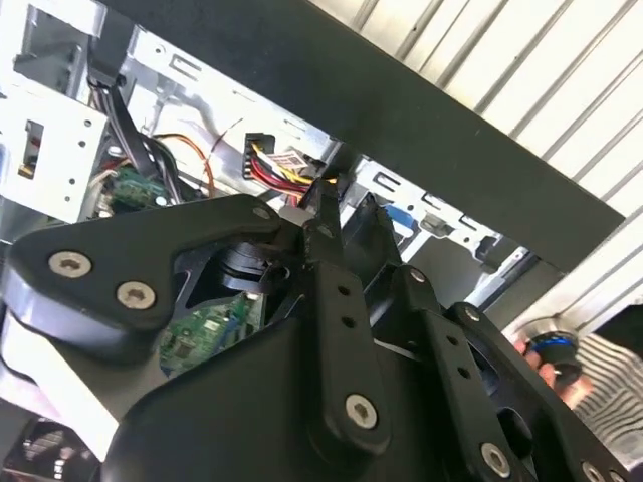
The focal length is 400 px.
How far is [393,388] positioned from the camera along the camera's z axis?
8.0cm

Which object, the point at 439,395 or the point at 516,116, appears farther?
the point at 516,116

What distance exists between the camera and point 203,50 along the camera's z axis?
0.140m

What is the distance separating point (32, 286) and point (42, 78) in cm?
14.5

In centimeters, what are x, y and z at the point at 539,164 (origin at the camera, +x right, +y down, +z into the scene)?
(9.1, -3.1, 16.4)

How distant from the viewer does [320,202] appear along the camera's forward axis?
5.69 inches

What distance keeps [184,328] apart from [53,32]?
0.328 metres

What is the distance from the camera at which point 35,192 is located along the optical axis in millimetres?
181

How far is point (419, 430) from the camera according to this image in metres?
0.073

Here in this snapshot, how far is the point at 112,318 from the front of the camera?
0.205 ft

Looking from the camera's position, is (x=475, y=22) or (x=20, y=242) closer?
(x=20, y=242)

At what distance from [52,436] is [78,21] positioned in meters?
0.376

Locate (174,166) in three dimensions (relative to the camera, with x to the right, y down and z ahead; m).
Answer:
(-0.099, -0.050, 0.273)

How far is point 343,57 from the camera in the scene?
0.141 metres

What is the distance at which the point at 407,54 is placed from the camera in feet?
0.996

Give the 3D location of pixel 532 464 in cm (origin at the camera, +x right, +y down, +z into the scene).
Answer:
(4.5, 4.8, 8.4)

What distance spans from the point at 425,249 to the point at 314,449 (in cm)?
16.6

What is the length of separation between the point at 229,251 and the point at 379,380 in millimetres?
53

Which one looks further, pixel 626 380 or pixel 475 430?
pixel 626 380

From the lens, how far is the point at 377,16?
290 mm

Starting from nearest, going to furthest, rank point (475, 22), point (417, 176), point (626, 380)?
point (417, 176), point (475, 22), point (626, 380)

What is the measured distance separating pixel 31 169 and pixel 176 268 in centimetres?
13.8

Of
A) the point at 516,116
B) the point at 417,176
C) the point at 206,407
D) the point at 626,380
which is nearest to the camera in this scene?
the point at 206,407
